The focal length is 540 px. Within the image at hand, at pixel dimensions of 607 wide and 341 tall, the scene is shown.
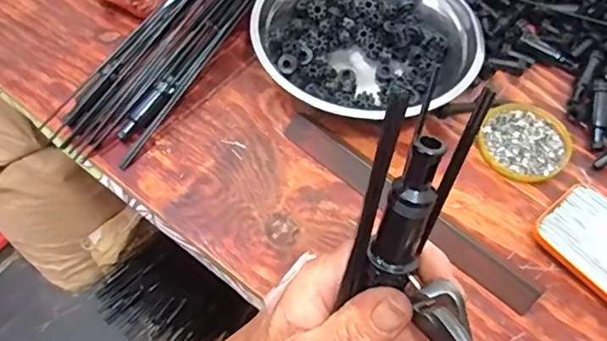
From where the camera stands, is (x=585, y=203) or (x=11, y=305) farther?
(x=11, y=305)

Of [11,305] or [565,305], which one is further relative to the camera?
[11,305]

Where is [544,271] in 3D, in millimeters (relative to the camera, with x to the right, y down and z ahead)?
(206, 86, 459)

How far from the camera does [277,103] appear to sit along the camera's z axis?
1.812 ft

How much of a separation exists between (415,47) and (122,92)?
306 millimetres

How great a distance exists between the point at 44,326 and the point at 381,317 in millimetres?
1161

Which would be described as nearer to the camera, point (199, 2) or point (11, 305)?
point (199, 2)

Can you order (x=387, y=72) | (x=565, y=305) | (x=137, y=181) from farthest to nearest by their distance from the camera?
(x=387, y=72) > (x=137, y=181) > (x=565, y=305)

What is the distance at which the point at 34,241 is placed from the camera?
112.1 centimetres

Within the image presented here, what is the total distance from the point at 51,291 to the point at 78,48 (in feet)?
2.679

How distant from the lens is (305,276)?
0.260 meters

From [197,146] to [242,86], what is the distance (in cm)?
8.8

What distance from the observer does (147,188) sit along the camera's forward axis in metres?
0.502

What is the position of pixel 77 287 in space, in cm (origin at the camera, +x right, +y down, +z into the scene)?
(-52.1, 27.1, 124.1)

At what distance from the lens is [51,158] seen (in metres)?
0.944

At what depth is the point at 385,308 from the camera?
9.03 inches

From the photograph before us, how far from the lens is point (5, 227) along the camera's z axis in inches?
44.04

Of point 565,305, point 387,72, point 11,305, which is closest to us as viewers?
point 565,305

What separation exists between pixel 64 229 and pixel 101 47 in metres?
0.614

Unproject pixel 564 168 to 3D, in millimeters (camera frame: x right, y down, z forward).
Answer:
(250, -2, 515)

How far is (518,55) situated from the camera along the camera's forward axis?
57.9 cm

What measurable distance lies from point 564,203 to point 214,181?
31.8cm

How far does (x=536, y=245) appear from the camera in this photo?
1.544 feet
